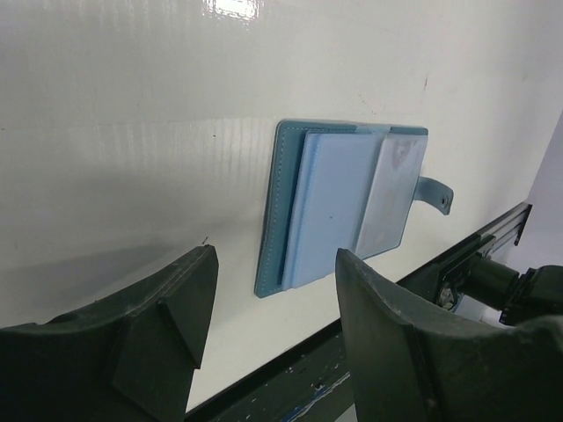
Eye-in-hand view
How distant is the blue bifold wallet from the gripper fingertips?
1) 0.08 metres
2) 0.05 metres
1

